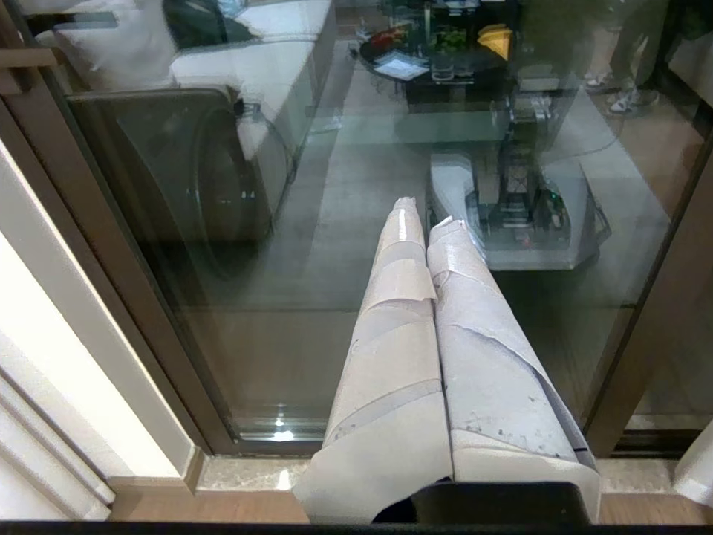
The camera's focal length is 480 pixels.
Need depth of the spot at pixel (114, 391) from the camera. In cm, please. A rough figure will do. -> 97 cm.
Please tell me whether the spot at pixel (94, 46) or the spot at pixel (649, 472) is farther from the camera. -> The spot at pixel (649, 472).
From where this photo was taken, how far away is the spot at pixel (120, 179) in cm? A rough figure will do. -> 77 cm.
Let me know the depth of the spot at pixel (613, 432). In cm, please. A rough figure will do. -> 111 cm.
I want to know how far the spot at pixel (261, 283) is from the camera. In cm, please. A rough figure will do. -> 92 cm.
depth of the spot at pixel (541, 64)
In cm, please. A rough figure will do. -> 60 cm.
